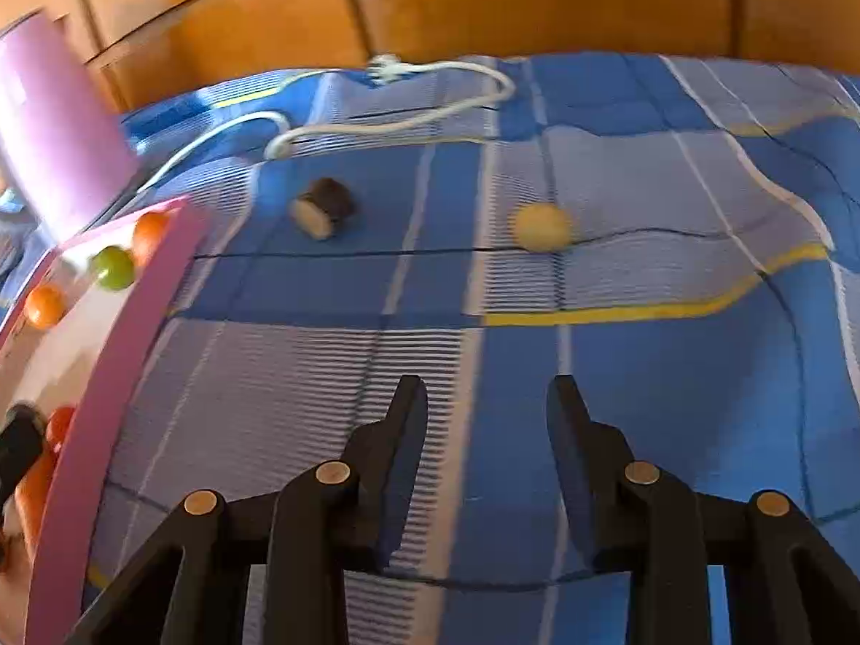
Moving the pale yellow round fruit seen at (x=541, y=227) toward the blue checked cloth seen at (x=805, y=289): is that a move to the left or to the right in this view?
right
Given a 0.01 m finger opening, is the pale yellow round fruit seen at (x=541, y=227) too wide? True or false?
true
